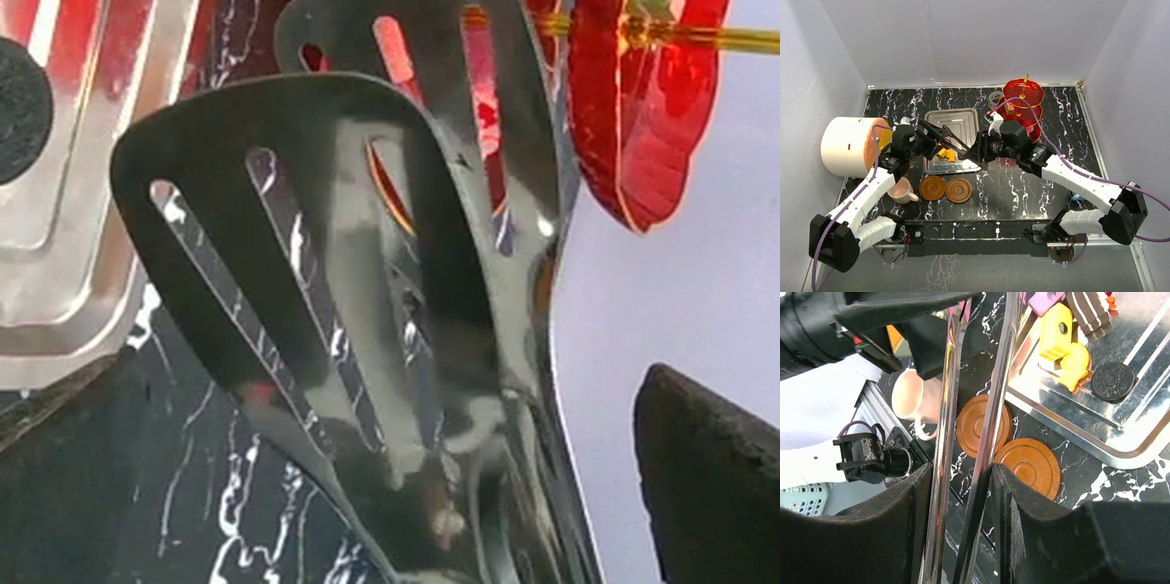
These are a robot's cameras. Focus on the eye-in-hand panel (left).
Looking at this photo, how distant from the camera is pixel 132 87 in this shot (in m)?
0.34

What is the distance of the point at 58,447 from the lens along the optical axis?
0.354 ft

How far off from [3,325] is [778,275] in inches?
25.38

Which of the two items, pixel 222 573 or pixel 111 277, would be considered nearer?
pixel 111 277

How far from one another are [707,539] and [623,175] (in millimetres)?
363

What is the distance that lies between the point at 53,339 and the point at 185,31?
4.80 inches

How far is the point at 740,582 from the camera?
9.6 cm

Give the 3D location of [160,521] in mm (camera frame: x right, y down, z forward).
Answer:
(-101, 100, 414)

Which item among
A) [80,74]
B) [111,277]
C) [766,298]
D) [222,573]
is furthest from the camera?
[766,298]

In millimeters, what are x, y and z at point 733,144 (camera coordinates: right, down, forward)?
(298, -129, 804)

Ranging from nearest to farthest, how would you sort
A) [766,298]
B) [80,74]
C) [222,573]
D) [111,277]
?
1. [80,74]
2. [111,277]
3. [222,573]
4. [766,298]

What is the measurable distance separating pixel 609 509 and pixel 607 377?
112mm

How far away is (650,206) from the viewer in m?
0.47

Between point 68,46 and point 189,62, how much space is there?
5.9cm

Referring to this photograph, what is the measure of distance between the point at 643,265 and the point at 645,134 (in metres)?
0.36

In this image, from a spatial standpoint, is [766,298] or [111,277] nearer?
[111,277]

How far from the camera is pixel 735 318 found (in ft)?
2.57

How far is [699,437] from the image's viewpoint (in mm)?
108

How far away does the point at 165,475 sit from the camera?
0.41 metres

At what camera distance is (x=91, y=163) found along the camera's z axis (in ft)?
1.09

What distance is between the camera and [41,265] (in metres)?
0.32

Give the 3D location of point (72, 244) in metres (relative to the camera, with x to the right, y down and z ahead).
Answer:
(-0.113, -0.017, 0.333)
